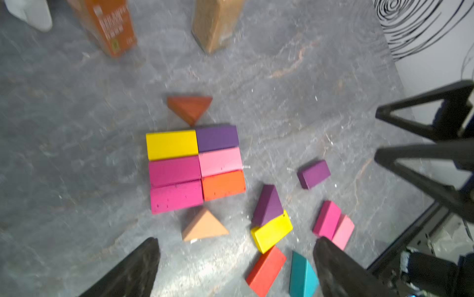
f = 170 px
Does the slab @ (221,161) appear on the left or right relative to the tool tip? Left.
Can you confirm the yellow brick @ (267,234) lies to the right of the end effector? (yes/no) Yes.
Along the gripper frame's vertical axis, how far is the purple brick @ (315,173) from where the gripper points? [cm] 7.5 centimetres down.
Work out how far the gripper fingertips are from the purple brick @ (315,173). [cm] 23.5 centimetres.
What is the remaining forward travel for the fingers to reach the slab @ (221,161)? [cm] 13.7 centimetres.
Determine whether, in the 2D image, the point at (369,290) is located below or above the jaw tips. Below.
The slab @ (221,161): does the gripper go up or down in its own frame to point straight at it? Down.
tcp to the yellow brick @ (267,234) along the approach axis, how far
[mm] 99 millimetres.
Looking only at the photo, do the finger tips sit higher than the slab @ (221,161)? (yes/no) No.
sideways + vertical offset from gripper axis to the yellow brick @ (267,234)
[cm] 4.6 centimetres to the right and 12.0 centimetres down.
